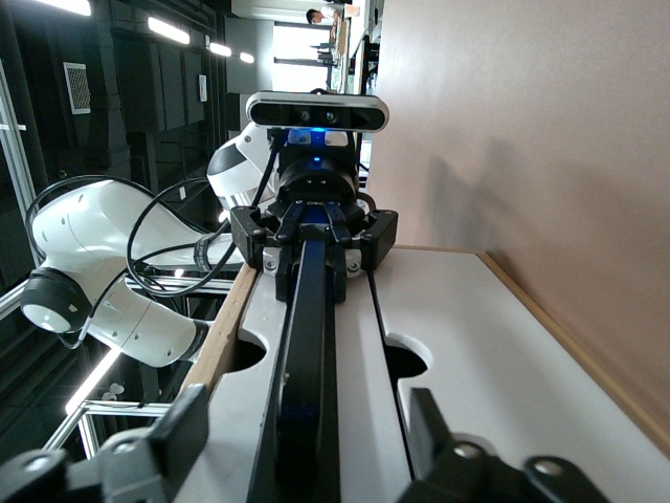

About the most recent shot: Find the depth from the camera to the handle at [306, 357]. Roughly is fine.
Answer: 15 centimetres
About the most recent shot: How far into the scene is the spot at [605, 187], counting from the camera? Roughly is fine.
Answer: 22 centimetres
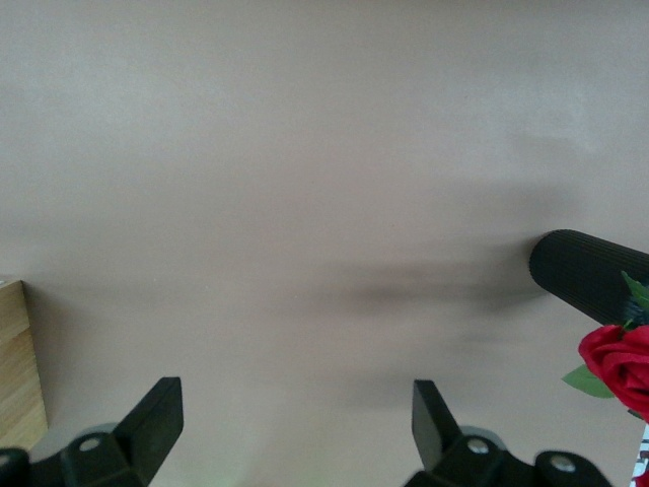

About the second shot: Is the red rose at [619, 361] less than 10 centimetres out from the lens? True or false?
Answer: false
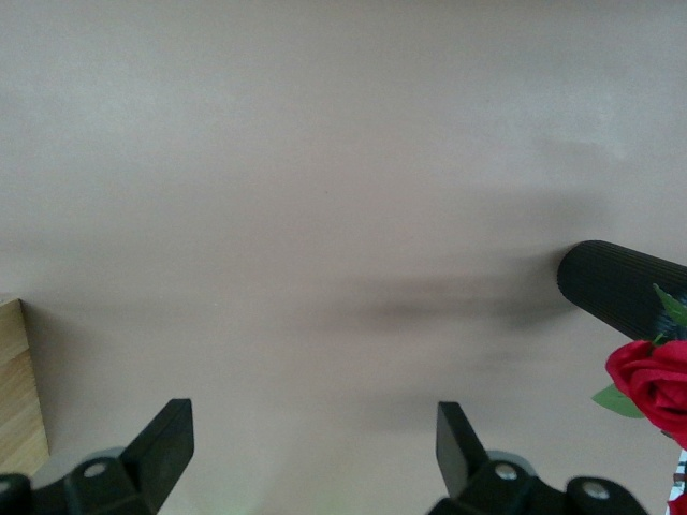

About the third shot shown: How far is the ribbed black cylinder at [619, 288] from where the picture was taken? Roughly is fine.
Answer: 45 centimetres
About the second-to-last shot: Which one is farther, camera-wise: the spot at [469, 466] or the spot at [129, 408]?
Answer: the spot at [129, 408]
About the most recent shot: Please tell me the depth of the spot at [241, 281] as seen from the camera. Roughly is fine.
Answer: 58 centimetres
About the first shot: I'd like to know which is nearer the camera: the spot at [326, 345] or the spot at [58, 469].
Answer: the spot at [58, 469]
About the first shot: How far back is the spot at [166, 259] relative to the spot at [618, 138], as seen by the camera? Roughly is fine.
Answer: 28 centimetres
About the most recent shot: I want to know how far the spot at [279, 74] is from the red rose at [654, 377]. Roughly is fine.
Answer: 48 centimetres
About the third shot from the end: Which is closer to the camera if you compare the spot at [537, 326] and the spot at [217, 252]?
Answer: the spot at [537, 326]
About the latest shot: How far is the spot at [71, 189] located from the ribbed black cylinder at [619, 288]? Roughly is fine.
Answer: 68 centimetres
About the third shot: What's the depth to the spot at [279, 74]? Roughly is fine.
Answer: 51 centimetres
